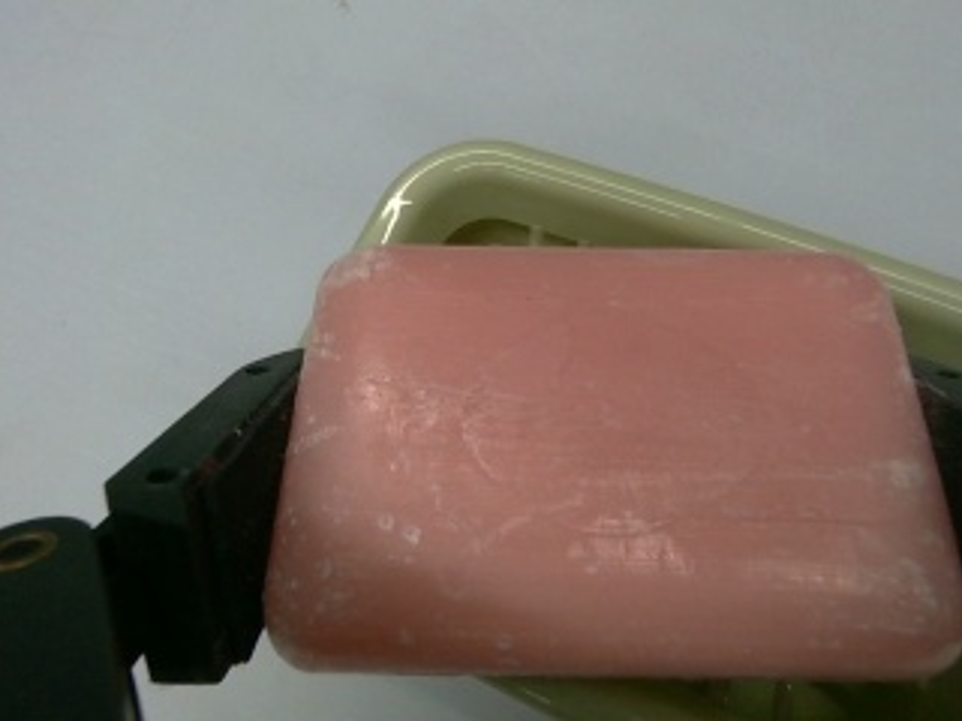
Can I get the width of the pink soap bar seen at (611, 488)?
Answer:
48 millimetres
Give the true size of the pink soap bar seen at (611, 488) along its longest axis.
Answer:
71 millimetres
